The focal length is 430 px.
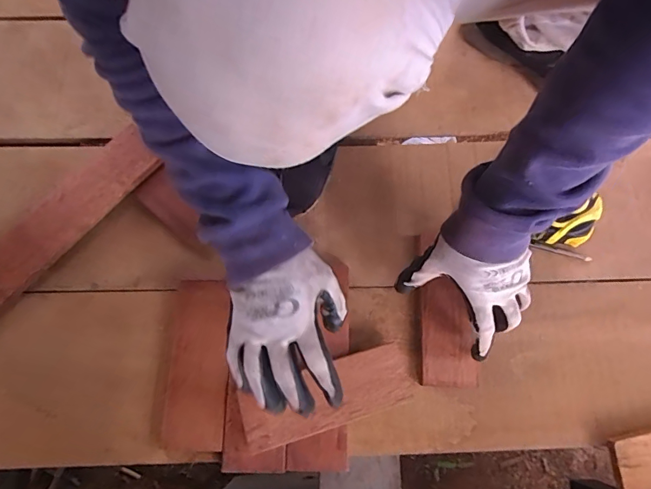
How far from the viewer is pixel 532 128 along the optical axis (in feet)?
1.12

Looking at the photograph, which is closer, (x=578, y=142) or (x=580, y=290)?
(x=578, y=142)

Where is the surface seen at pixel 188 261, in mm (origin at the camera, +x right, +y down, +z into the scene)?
(-165, 21, 518)

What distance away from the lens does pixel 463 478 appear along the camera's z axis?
1150 mm

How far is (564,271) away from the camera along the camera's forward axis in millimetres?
522

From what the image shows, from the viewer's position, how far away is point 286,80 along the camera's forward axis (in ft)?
0.53

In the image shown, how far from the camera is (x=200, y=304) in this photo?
19.35 inches

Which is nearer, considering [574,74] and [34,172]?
[574,74]

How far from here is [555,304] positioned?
51.4 centimetres

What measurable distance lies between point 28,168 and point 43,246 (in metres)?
0.12

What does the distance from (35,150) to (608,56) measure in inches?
24.41

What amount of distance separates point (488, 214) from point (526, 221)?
0.03 m

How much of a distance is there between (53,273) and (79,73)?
0.28 meters

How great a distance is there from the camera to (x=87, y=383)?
0.48m

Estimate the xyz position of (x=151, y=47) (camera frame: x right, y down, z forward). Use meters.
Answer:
(-0.076, -0.086, 0.186)

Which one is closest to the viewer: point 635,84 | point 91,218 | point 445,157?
point 635,84

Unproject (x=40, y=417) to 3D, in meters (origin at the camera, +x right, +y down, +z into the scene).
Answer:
(-0.307, 0.186, 0.463)

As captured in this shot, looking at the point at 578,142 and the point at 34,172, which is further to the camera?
the point at 34,172

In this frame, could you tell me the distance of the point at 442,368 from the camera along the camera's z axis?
47.6 cm

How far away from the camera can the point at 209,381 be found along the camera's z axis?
466 millimetres

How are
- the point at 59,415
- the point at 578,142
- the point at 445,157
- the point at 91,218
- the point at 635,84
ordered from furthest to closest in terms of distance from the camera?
the point at 445,157 > the point at 91,218 > the point at 59,415 > the point at 578,142 > the point at 635,84

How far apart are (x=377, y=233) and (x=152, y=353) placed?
297 millimetres

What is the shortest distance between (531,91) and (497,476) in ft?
3.29
